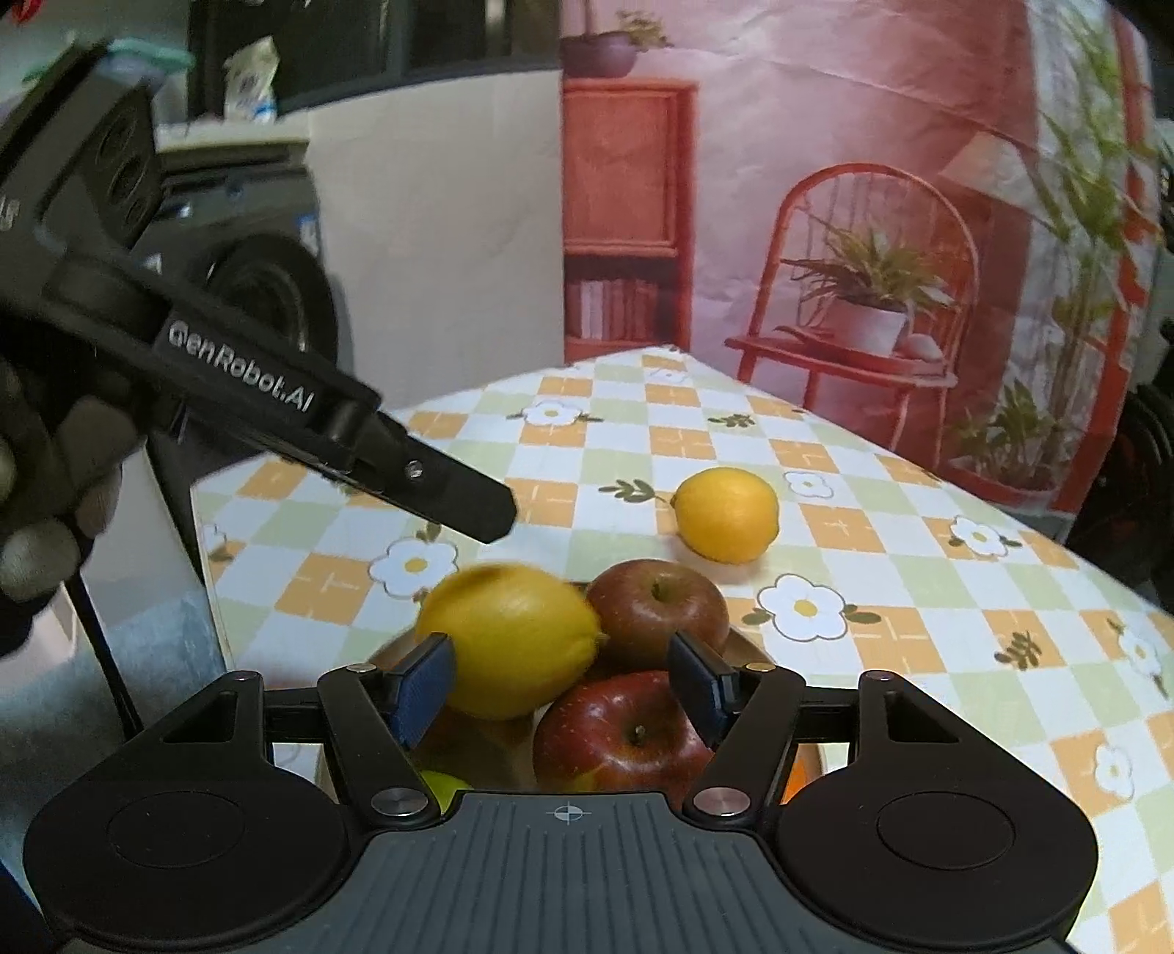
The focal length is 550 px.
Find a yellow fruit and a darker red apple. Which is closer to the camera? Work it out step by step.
Yellow fruit: at (727, 511), depth ≈ 30.0 cm
Darker red apple: at (621, 733), depth ≈ 15.3 cm
Compare the depths: 15.3 < 30.0
Closer to the camera: darker red apple
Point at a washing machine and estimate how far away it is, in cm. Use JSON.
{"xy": [234, 227], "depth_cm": 80.7}
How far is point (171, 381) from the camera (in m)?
0.082
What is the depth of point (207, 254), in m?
0.759
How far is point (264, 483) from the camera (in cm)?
40.4
